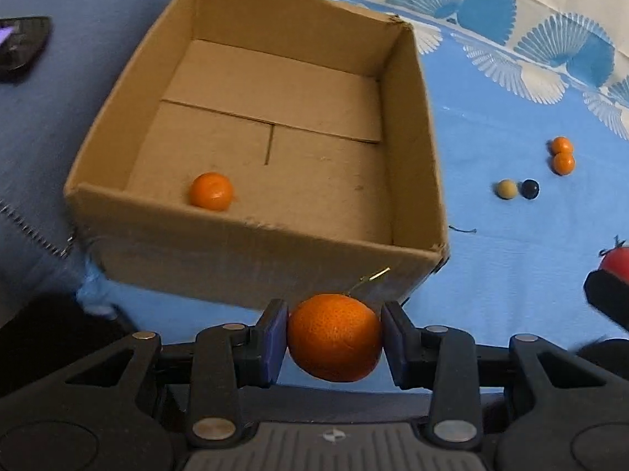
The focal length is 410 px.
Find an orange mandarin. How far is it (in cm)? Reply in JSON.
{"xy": [335, 337], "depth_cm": 12.6}
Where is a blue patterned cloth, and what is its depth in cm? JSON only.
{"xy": [542, 272], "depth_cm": 47.0}
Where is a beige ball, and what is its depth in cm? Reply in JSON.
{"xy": [506, 190], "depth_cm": 51.6}
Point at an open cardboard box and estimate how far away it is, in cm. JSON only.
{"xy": [261, 267], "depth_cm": 30.0}
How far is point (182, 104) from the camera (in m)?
0.431
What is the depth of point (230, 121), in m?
0.440
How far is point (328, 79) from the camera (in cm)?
52.0
